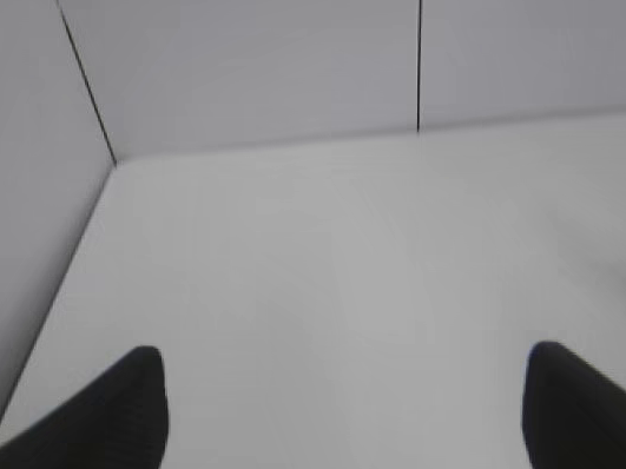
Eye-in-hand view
Measured from the camera, point (439, 349) is 19 inches away.
Taking depth into account, point (14, 145) and point (439, 349) are 17 inches apart.
Point (127, 281) sits 23 inches from the camera.
Of point (277, 24) and point (213, 395), the one sitting further away is point (277, 24).
Checking point (434, 70) against point (456, 263), the farther from the camera turns out to be point (434, 70).
Point (14, 145) sits 22 inches from the camera.
